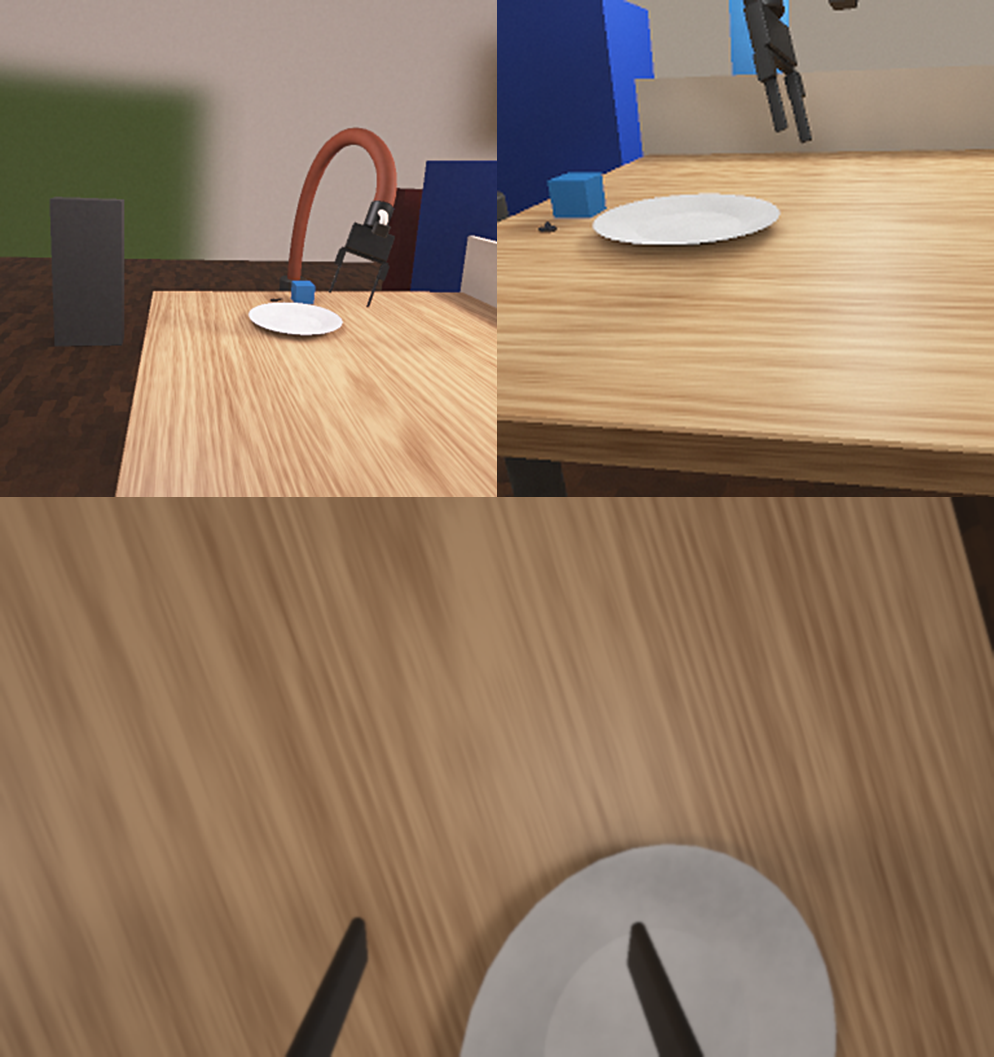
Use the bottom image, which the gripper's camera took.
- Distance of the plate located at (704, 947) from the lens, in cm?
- approx. 29 cm
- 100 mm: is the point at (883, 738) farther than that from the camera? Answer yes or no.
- yes
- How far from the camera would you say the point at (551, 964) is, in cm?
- approx. 26 cm
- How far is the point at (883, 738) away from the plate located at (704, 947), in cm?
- approx. 19 cm
